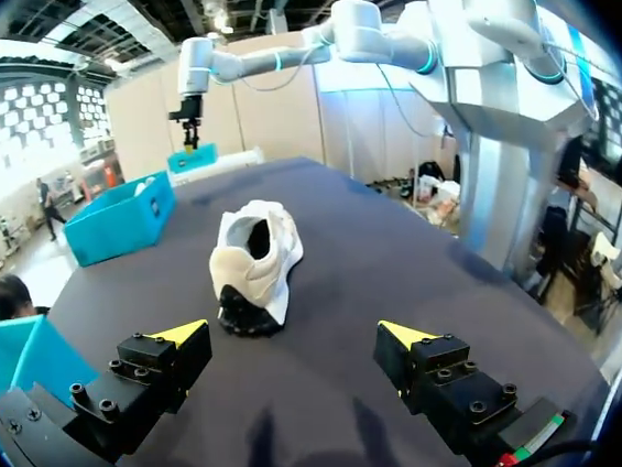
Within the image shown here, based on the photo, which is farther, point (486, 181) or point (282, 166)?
point (282, 166)

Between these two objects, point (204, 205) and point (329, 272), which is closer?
point (329, 272)

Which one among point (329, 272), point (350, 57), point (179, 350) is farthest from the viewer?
point (350, 57)

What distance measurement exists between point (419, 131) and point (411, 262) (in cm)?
287.0

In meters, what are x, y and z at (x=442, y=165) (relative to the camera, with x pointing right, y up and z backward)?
(1.748, 0.892, -2.648)

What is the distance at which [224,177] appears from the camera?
1027 millimetres

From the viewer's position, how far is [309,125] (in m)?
2.201

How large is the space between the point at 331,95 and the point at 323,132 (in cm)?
42.0

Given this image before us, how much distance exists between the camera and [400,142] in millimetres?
2636

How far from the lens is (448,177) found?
2599mm

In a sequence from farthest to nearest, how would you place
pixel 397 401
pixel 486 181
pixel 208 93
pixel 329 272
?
pixel 208 93, pixel 486 181, pixel 329 272, pixel 397 401

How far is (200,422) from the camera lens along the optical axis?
16.3cm

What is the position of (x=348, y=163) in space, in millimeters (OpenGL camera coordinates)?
(428, 786, -2524)

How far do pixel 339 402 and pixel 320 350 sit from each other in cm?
7.1

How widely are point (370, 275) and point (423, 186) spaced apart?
251.4 centimetres

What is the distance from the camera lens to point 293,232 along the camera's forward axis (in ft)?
1.342

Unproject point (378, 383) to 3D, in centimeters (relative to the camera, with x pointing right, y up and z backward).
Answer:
(7.4, -15.8, -20.2)

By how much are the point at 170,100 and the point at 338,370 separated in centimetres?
266.2

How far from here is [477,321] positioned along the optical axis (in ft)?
0.797

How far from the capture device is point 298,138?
2263 millimetres

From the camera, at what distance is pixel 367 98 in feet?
7.436

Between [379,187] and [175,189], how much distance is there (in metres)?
2.393
